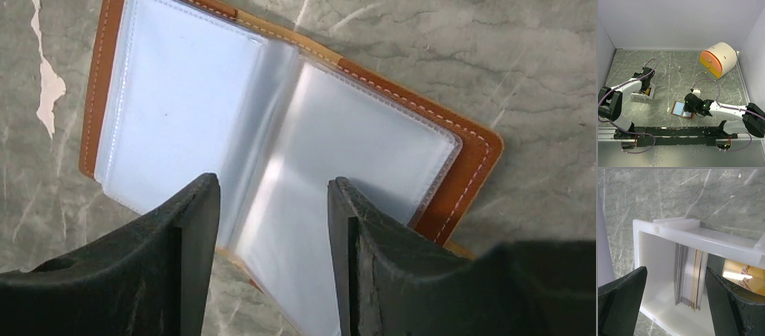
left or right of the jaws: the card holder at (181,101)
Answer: left
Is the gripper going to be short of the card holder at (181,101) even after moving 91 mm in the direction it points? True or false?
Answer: false
